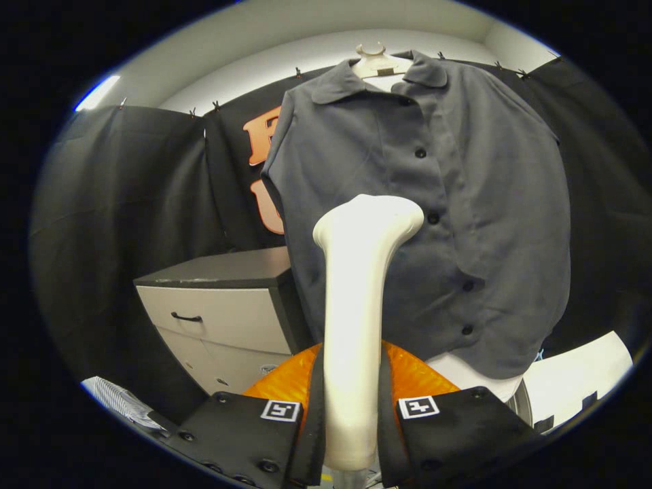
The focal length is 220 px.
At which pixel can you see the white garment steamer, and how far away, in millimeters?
(358, 305), 113 millimeters

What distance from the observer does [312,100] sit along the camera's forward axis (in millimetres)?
289

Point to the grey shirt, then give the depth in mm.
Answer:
(466, 204), 232 mm

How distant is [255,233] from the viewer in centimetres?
112.2

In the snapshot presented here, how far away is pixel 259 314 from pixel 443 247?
306 mm

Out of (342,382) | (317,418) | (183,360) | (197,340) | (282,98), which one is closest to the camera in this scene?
(317,418)

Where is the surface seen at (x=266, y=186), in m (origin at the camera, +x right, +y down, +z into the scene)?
(-0.092, -0.102, 0.322)

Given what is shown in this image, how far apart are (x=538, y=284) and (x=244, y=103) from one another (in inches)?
59.03

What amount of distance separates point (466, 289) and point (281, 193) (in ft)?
0.932

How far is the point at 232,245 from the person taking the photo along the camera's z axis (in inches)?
46.10

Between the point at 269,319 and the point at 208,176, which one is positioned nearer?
the point at 269,319

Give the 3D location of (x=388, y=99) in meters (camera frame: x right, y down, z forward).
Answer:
(0.080, -0.235, 0.239)

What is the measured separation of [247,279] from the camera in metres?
0.342

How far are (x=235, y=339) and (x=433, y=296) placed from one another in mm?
383

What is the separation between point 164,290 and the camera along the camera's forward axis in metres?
0.435

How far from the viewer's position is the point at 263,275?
13.62 inches

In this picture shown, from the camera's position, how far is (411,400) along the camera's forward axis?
0.059 meters

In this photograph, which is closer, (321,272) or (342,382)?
(342,382)

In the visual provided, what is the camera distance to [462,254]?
240 mm
